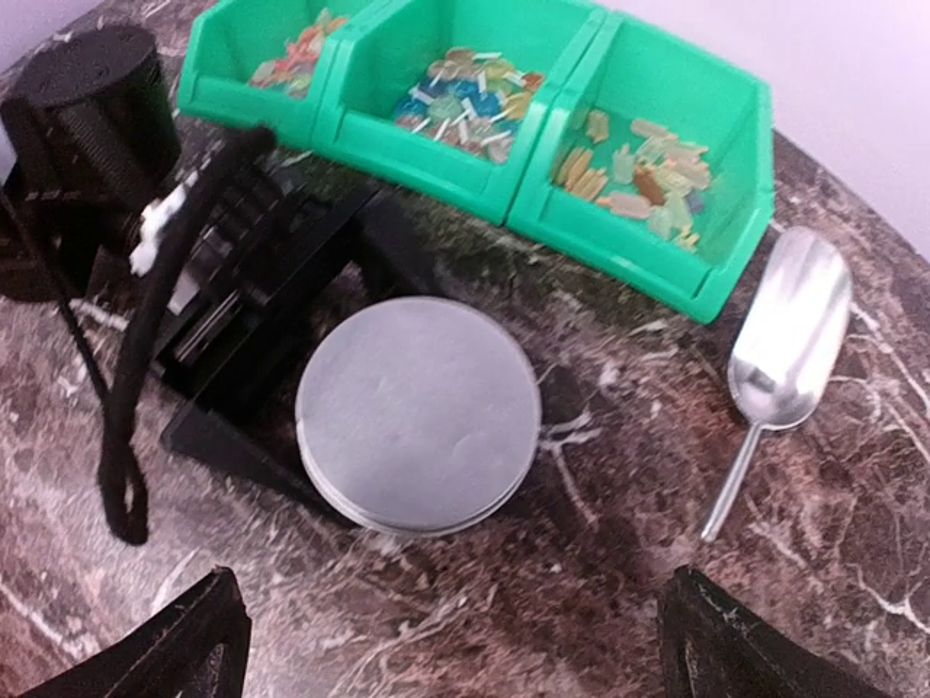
Prompt: Moving sideways at a steady speed, the green bin at x=637, y=71 would exit the picture slowest by heading which way, right or left?
A: right
B: left
Response: B

Prompt: Suppose a fan blew on the green bin at x=637, y=71 from the side that faces away from the centre of the picture. Which way would it get pushed, left or right?
A: right
B: left
Response: B

